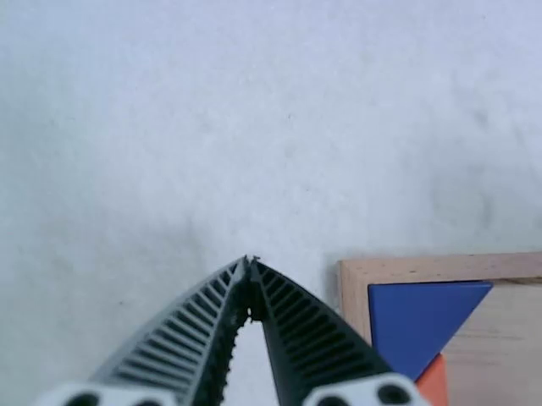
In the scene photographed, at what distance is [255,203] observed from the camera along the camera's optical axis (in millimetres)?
159

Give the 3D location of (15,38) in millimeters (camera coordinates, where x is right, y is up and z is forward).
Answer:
(-116, 75, 174)

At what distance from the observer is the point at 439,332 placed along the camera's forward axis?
14.3 cm

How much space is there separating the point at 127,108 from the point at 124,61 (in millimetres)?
23

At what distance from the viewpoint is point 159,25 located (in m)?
0.176

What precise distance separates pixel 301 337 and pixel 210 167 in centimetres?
9.0

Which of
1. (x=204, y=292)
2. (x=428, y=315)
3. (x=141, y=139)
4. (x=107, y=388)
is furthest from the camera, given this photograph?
(x=141, y=139)

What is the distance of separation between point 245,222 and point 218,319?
0.207ft

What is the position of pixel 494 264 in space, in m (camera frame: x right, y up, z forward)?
(0.085, -0.023, 0.147)

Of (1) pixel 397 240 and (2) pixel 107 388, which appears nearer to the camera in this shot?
(2) pixel 107 388

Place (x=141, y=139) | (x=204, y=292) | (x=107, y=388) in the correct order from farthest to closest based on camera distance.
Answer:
(x=141, y=139) > (x=204, y=292) > (x=107, y=388)

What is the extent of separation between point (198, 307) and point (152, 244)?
0.203ft

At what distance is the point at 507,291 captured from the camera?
0.494 ft

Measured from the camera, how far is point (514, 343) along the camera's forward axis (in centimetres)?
14.7

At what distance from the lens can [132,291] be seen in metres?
0.151

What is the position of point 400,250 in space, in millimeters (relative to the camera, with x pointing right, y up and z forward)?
(53, -19, 155)

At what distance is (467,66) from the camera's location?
0.172 metres

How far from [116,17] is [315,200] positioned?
0.124 m

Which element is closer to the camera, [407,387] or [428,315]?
[407,387]

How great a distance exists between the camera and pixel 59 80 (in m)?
0.170

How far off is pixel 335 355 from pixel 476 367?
0.091 m

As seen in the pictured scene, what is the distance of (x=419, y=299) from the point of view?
0.144 meters
